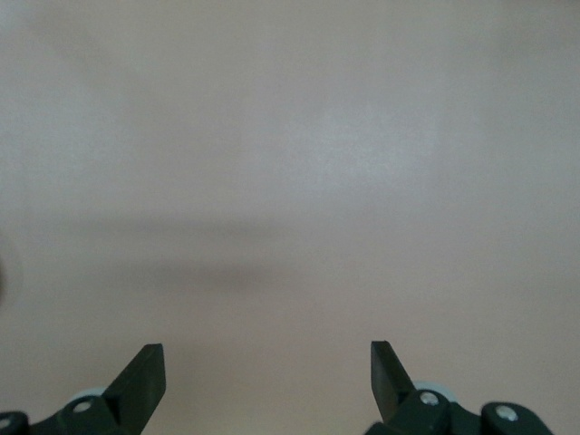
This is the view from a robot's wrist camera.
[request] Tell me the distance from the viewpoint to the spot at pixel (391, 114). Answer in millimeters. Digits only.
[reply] 595
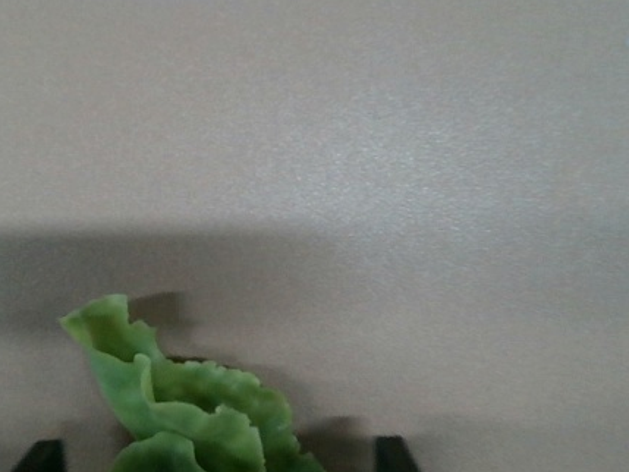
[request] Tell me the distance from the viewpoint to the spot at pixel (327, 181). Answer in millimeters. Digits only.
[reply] 166
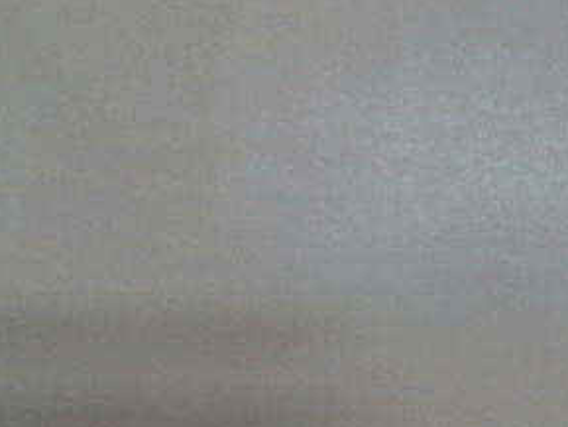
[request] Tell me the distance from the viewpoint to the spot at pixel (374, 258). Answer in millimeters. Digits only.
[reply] 618
